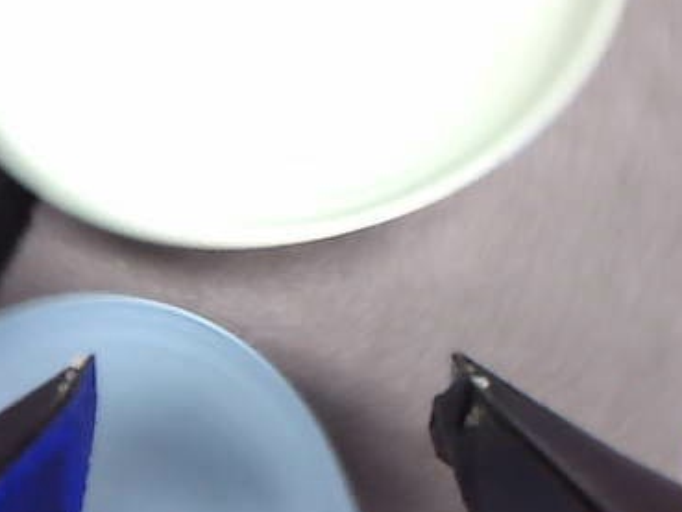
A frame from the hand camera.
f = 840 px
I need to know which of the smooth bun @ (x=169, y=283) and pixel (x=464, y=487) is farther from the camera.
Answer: I can't tell, because I don't see any smooth bun.
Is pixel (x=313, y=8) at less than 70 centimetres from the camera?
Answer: Yes.
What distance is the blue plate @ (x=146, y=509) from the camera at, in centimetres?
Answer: Around 29.3 centimetres.
